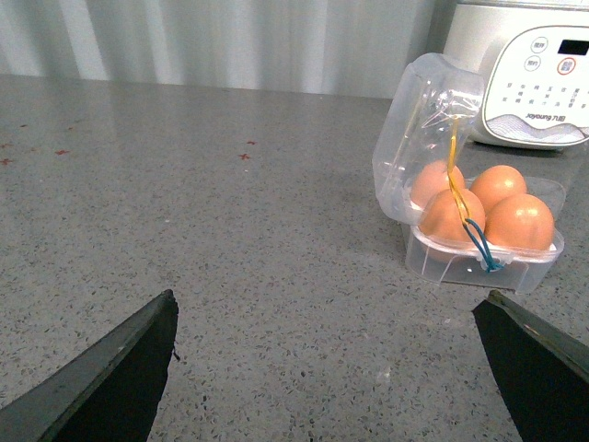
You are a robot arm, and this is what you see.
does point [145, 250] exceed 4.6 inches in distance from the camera yep
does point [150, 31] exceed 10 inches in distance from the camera yep
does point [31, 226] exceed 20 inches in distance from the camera nope
